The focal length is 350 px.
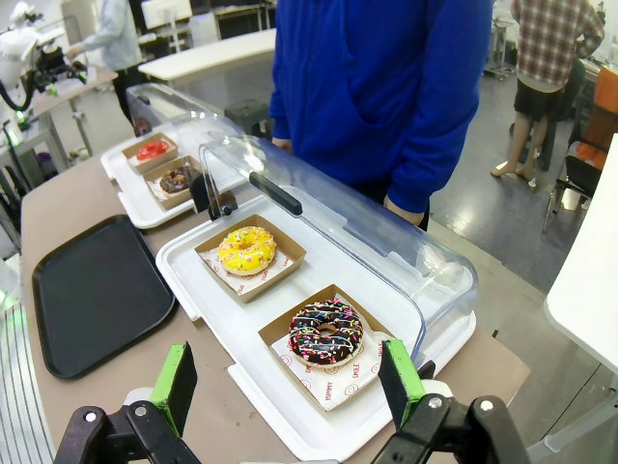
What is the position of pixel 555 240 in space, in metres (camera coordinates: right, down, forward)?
(1.457, 0.006, 1.705)

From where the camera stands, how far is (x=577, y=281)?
0.503m

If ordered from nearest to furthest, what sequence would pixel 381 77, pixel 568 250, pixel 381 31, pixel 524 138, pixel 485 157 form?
pixel 381 31 < pixel 381 77 < pixel 568 250 < pixel 524 138 < pixel 485 157

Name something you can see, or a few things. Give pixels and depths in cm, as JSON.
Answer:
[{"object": "yellow donut", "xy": [248, 249], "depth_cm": 54.9}, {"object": "black tray", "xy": [92, 290], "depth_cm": 54.6}]

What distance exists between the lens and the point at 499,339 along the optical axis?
1325 mm

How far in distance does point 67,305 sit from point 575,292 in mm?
915

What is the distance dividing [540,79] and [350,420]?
80.71 inches

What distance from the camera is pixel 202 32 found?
319.6cm

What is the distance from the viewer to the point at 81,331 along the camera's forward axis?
0.482 m

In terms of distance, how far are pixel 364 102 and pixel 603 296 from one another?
554 millimetres

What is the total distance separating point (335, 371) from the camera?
0.418 meters

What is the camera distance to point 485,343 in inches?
17.21

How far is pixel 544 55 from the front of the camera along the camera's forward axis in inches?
55.83

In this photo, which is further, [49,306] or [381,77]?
[49,306]

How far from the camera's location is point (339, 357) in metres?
0.408

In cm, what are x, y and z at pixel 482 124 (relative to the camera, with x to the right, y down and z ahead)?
(158.1, -105.0, 280.2)

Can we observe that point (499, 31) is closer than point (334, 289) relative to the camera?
No

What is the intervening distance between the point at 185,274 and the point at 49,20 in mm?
4651
